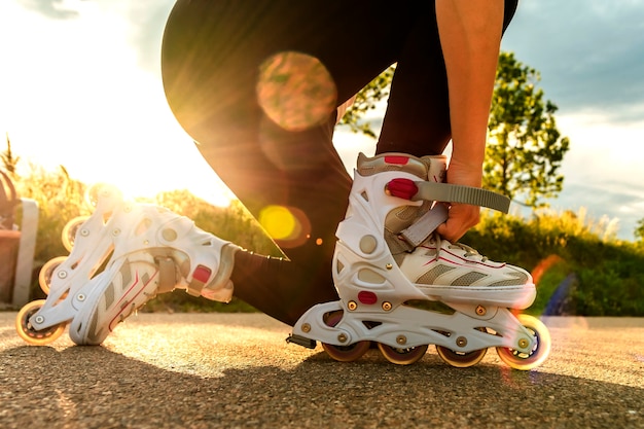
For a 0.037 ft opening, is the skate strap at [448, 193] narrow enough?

No

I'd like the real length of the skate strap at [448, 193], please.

0.6 ft

